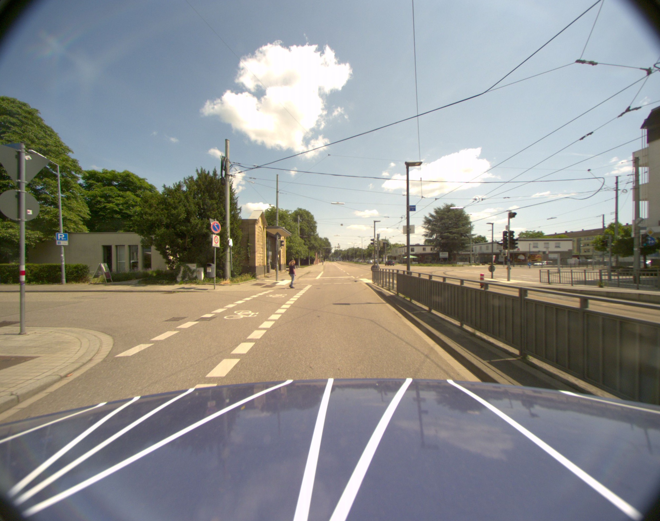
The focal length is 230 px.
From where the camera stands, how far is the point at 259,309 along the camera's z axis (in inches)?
296

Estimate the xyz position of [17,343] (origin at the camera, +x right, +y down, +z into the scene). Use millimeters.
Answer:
(-6036, 1551, 4458)

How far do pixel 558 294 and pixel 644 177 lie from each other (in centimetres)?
2039

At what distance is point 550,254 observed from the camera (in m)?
51.7

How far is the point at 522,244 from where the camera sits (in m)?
61.7

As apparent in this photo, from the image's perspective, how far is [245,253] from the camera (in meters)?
17.0

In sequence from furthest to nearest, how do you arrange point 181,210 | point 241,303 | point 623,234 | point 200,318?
point 623,234
point 181,210
point 241,303
point 200,318

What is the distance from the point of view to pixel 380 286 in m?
9.84

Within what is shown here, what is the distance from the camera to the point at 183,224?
13884mm

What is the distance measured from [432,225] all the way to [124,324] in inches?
2959

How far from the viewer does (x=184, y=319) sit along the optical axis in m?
6.30

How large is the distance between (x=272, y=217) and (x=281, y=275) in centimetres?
1245

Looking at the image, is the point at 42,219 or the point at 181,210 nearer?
the point at 181,210

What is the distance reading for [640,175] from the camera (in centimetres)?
1820

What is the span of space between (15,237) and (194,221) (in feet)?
42.8

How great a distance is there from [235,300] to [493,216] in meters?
20.4

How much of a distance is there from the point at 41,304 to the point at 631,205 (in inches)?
1457

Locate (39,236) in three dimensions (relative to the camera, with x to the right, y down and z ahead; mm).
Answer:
(-20436, -1865, 16226)

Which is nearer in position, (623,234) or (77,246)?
(77,246)

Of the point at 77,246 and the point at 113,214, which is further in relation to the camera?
the point at 113,214

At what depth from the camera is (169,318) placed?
6433 mm

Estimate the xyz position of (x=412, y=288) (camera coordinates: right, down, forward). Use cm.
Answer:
(252, 78, 716)

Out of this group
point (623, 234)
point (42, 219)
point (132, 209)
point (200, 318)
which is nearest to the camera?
point (200, 318)
